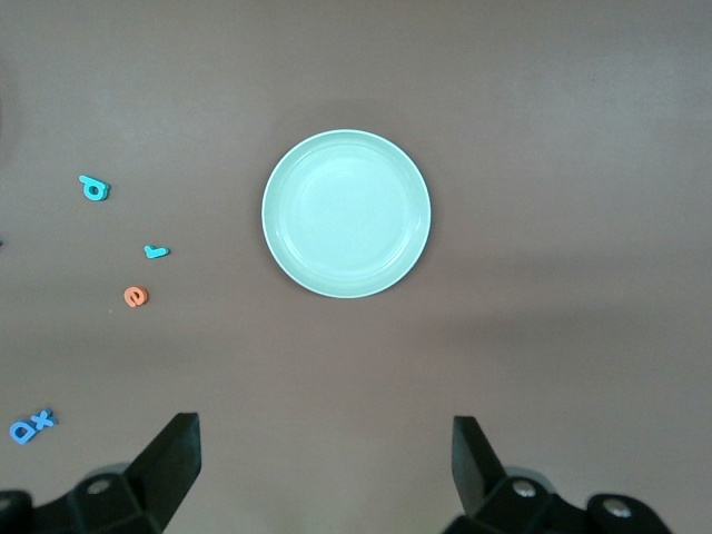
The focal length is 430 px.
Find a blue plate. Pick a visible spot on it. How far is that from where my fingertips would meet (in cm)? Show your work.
Where the fingertips would meet: at (330, 425), depth ≈ 16.4 cm
Blue plate: at (347, 200), depth ≈ 52.4 cm
Ahead = object depth - fingertip depth = 52.4 - 16.4 = 36.0 cm
Right of the fingertips ≈ -0.3 cm
Down from the fingertips ≈ -14.2 cm
Total distance = sqrt(ahead^2 + right^2 + down^2) = sqrt(36.0^2 + (-0.3)^2 + (-14.2)^2) = 38.7 cm
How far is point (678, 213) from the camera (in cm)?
53.1
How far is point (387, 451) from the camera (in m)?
0.59
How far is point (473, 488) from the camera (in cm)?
12.2
